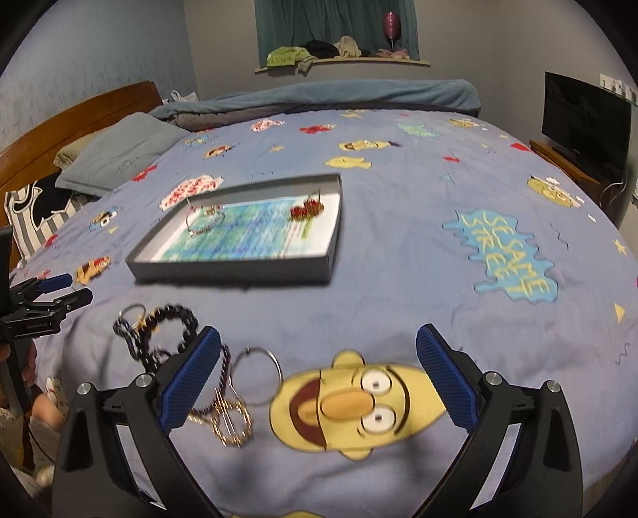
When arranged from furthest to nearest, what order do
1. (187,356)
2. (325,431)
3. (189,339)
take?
(189,339) → (325,431) → (187,356)

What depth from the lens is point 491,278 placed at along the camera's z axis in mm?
210

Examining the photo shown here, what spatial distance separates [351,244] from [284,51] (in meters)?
2.33

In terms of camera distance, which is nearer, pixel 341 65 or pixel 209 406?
pixel 209 406

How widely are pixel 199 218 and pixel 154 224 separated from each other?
0.12 meters

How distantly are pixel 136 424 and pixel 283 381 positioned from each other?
5.65 inches

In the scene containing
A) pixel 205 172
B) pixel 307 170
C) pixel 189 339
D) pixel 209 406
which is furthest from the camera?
pixel 205 172

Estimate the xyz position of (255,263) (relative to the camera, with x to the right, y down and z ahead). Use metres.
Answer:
(-0.057, 0.003, 0.228)

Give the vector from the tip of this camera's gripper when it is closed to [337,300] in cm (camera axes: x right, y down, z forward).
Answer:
(1.9, -0.1, 8.8)

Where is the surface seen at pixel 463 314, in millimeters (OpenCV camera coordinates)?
(127, 46, 179)

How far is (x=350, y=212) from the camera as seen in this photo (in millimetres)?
325

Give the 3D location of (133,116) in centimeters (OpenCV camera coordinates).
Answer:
(-101.9, -81.1, 90.6)

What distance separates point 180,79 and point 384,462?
2.66 m

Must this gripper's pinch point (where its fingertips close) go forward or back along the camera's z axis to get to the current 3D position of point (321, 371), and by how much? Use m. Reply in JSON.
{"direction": "forward", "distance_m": 0.047}

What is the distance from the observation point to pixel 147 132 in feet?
2.98

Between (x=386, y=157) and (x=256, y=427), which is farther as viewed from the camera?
(x=386, y=157)

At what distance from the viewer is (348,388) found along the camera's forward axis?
16.4cm

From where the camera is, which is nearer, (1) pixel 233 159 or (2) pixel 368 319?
(2) pixel 368 319

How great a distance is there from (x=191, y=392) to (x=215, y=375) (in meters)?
0.13

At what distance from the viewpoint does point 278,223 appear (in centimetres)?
33.4

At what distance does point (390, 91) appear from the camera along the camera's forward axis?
36.27 inches

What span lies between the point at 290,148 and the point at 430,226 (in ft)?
1.57

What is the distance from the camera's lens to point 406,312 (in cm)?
19.2

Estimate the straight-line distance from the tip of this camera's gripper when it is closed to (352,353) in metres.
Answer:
0.07

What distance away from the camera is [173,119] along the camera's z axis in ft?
3.58

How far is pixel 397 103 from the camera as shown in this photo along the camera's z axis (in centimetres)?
93.5

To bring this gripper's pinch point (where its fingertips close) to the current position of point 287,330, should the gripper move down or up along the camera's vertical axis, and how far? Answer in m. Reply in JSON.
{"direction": "down", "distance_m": 0.022}
